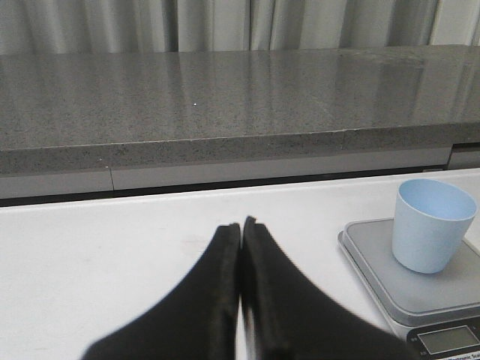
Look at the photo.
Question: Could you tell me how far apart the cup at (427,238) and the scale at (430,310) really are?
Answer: The 3D distance between the cup at (427,238) and the scale at (430,310) comes to 6.9 centimetres.

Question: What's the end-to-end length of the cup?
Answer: In real life, the cup is about 10.0 centimetres long.

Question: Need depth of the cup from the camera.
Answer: Along the camera's viewing axis, the cup is 36.5 centimetres out.

